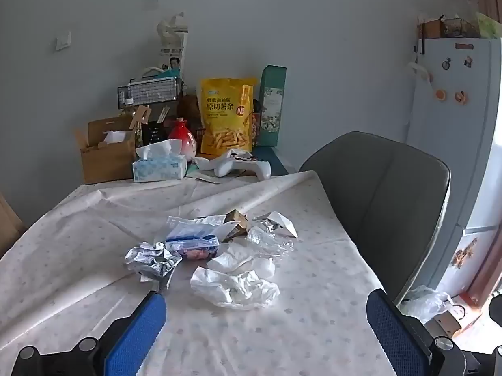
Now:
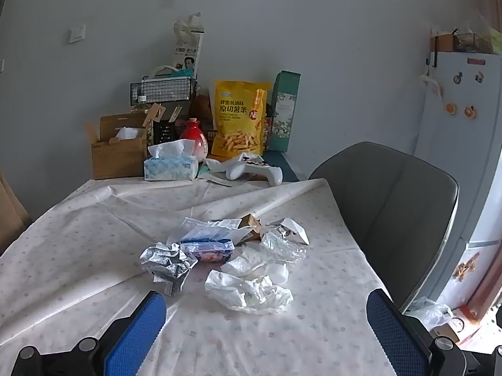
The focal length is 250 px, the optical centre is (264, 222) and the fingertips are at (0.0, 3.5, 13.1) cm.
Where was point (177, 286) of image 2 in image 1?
[164, 285]
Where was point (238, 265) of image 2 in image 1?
[223, 261]
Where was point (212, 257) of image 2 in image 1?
[198, 254]
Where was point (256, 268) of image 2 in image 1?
[243, 264]
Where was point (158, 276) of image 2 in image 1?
[145, 275]
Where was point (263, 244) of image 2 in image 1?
[248, 239]
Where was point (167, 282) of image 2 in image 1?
[154, 281]
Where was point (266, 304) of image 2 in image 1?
[252, 299]
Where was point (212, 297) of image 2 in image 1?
[198, 294]
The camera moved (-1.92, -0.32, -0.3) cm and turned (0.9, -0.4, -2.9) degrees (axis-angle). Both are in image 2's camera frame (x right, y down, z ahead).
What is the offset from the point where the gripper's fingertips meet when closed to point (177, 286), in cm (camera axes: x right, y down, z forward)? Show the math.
In image 1: (164, 285)
Lens distortion: too large to triangulate
Depth ≈ 29.3 cm
Right of the camera ≈ -10.9 cm
Down from the camera ≈ 8.1 cm
Offset = (right, down, depth) - fingertips = (-10.9, 8.1, 29.3) - (0.0, 3.5, 13.1) = (-10.9, 4.6, 16.2) cm
Would closing now pinch that exact spot? no
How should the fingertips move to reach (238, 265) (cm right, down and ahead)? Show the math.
In image 1: (223, 261)
Lens distortion: small
With the camera's turn undone = (223, 261) rotated by (-0.9, 0.4, 2.9) degrees = (223, 263)
Parallax in x = 223 - 238 = -15 px
Pixels from centre = 223 - 264 = -41 px
Depth = (focal length * move right - pixels from centre * move ahead) / parallax = (250 * (-1.92) - (-41) * (-0.3)) / (-15) = (-480 - 12.3) / (-15) = -492.3 / (-15) = 32.8 cm
Right of the camera = (x - centre x) * depth / focal length = (238 - 264) * 32.8 / 250 = -3.4 cm
Down from the camera = (y - centre y) * depth / focal length = (265 - 222) * 32.8 / 250 = 5.6 cm
Offset = (right, down, depth) - fingertips = (-3.4, 5.6, 32.8) - (0.0, 3.5, 13.1) = (-3.4, 2.1, 19.7) cm
Would closing now pinch that exact spot? no
